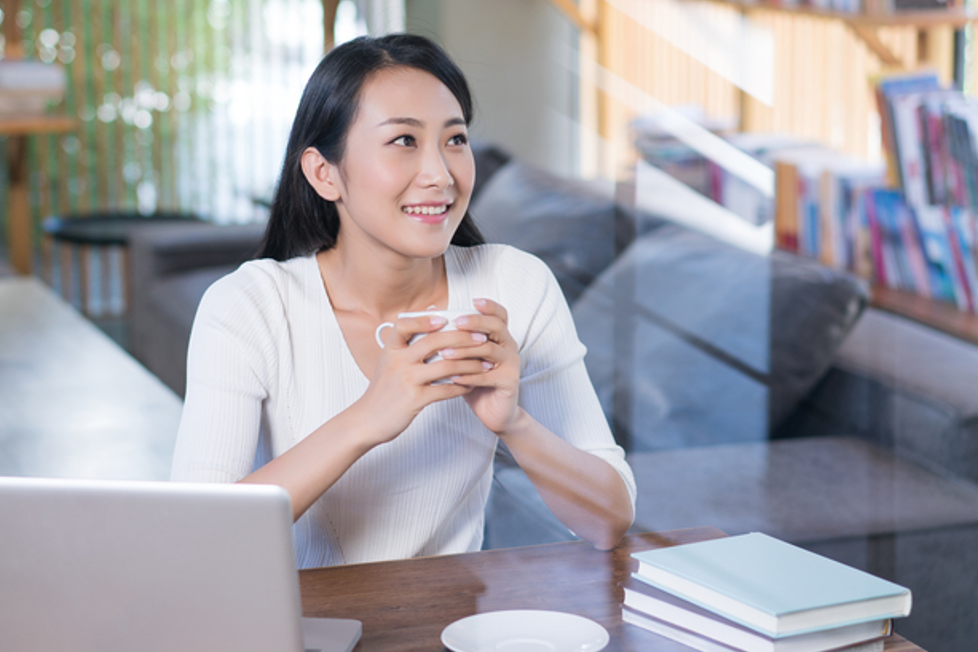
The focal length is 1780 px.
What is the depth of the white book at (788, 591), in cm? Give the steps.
Edge pixels: (633, 555), (911, 605)
Physical size ≈ 19.7 cm
Size in the image = √((911 − 633)² + (605 − 555)²) = 282 px
Distance from the camera = focal length × physical size ÷ size in the image = 1780 × 19.7 ÷ 282 = 124.3 cm
